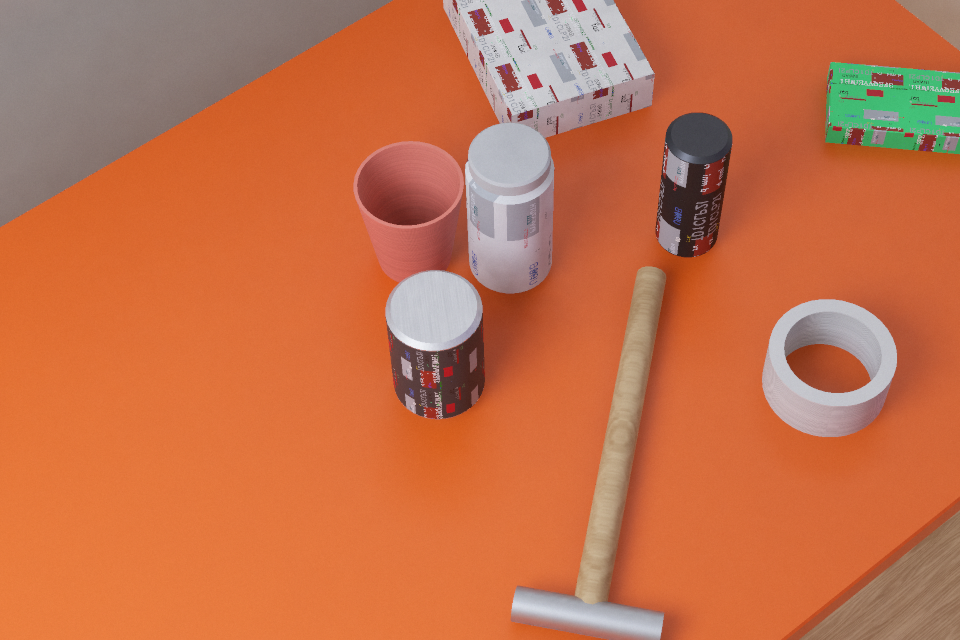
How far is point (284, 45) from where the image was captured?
6.201ft

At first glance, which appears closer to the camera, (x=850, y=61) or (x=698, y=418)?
(x=698, y=418)

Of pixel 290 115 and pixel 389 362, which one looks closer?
pixel 389 362

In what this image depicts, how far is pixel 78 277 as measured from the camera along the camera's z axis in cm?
147.3

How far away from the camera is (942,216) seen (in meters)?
1.49

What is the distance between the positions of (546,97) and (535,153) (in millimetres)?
178

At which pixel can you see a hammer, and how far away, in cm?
[609, 496], 131.9 cm

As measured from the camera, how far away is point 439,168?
142.9 centimetres

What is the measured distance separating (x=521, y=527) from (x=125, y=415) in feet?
1.09

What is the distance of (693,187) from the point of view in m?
1.39

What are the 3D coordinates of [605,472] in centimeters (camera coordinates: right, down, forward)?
(9.6, 11.7, 133.2)

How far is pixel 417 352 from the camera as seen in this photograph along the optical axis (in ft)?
4.28

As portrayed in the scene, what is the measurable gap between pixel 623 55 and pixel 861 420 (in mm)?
399

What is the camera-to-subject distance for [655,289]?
4.674ft

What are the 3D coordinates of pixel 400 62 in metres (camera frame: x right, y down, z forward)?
(-0.073, -0.237, 1.599)

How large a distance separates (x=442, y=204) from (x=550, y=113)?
0.14 meters

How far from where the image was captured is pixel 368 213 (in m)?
1.38

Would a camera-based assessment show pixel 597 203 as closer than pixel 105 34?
Yes
